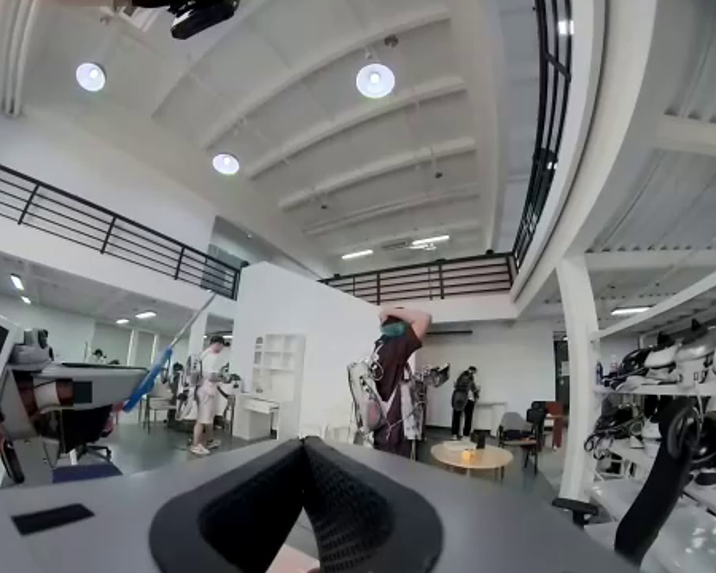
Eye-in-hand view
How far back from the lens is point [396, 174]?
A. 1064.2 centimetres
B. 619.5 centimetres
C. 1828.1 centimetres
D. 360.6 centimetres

B. 619.5 centimetres

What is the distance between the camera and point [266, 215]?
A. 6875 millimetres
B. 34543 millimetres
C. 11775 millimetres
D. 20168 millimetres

A. 6875 millimetres

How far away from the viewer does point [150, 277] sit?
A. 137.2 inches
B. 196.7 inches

A. 137.2 inches

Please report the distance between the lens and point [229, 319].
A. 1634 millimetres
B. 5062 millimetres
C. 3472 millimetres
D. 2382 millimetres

B. 5062 millimetres

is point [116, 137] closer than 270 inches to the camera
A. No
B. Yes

B. Yes

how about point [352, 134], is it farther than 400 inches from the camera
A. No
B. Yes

A. No

